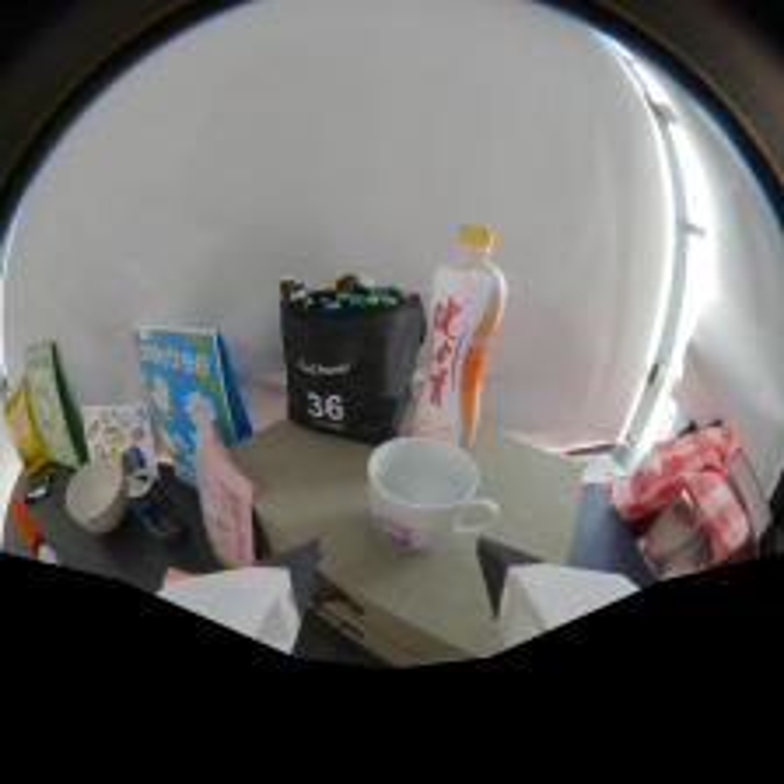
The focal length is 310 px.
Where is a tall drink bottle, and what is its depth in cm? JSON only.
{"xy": [470, 295], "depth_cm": 23.6}
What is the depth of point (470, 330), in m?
0.25
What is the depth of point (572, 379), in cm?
52.1
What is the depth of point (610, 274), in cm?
43.3
